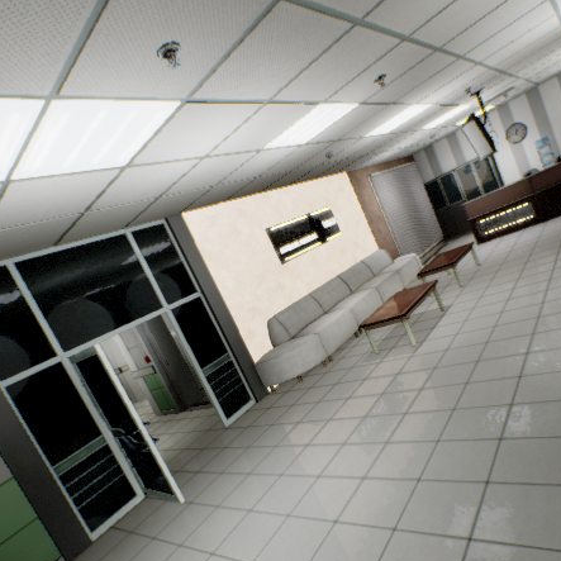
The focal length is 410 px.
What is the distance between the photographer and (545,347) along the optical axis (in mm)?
4080

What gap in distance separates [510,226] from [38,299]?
1075 cm

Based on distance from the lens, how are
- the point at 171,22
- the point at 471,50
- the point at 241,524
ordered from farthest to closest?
the point at 471,50 > the point at 241,524 > the point at 171,22

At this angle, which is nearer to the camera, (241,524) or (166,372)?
(241,524)

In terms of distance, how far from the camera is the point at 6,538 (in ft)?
12.5

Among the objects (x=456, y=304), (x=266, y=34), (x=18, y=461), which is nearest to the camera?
(x=266, y=34)

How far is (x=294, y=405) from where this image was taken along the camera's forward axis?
5641mm

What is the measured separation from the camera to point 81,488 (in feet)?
14.6

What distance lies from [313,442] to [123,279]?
3400 millimetres

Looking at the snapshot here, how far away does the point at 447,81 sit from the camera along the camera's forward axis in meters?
6.47

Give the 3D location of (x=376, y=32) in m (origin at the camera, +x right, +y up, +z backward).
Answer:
(0.80, 2.01, -3.57)

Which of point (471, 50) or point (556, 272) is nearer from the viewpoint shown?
point (471, 50)

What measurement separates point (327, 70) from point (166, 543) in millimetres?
4616

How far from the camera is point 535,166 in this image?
42.4 ft

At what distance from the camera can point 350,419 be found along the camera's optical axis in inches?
175

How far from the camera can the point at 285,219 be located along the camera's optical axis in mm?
8575

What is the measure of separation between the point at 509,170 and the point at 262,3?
1329 centimetres

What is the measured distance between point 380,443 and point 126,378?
385 inches

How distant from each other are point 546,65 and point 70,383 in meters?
11.2

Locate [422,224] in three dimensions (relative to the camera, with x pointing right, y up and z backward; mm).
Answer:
(4627, 1720, -13425)

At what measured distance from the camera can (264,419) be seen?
564cm

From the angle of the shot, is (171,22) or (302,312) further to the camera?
(302,312)

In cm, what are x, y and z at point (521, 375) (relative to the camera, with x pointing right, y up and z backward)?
(229, -92, -376)
